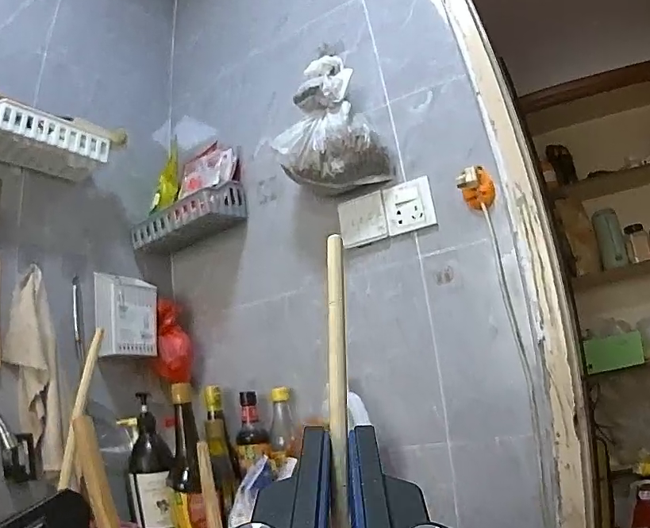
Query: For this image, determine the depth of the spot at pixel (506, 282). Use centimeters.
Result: 69.6cm
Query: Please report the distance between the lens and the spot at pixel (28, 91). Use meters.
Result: 0.849m
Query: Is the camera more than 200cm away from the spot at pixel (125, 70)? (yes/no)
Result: no
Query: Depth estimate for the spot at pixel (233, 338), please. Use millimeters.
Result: 955mm
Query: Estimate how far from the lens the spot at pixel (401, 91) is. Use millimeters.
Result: 848mm
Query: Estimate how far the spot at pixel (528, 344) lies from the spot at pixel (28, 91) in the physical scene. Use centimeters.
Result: 105.6cm
